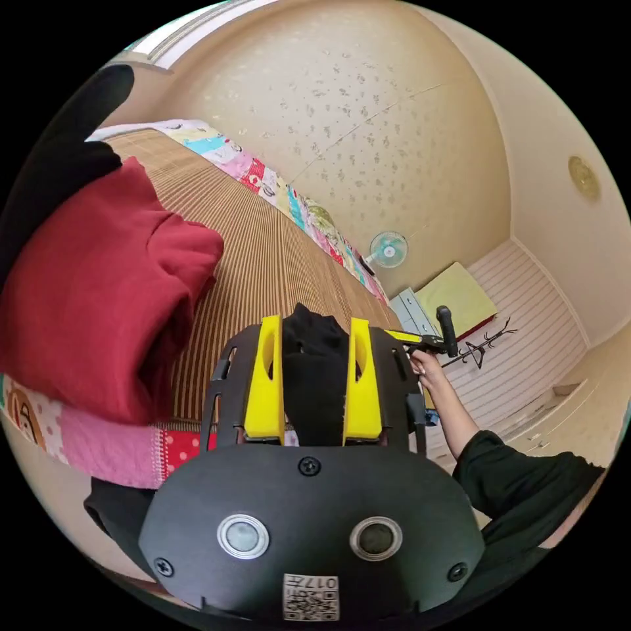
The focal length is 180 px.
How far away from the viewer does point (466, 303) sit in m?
2.560

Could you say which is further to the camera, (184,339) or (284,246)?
(284,246)

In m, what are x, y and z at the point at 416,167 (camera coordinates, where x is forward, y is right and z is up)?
(1.540, 1.145, 1.810)

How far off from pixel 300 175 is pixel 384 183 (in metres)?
0.964

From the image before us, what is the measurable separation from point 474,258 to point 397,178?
2.490 metres

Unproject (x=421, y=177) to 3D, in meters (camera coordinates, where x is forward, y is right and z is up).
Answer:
(1.646, 1.255, 1.753)

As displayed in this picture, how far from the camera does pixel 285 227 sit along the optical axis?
2.946ft

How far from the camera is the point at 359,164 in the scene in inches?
60.60

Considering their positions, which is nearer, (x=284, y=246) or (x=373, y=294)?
(x=284, y=246)

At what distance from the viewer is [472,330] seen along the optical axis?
8.660 feet

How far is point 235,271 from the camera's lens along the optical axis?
44.6 cm

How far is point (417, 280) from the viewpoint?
3117mm

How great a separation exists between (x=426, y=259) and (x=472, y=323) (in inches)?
52.08

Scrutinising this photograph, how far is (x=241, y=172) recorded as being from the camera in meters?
0.891

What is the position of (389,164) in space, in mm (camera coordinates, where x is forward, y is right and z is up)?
(1538, 787, 1750)

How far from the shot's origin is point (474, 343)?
2.575m

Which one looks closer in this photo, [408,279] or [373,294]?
[373,294]

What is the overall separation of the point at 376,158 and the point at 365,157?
0.132 meters

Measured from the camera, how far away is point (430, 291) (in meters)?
3.048

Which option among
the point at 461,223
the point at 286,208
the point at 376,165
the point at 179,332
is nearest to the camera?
the point at 179,332

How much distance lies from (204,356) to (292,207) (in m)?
1.351

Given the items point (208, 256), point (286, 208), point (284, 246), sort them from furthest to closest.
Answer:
1. point (286, 208)
2. point (284, 246)
3. point (208, 256)

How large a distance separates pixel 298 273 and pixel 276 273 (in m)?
0.141
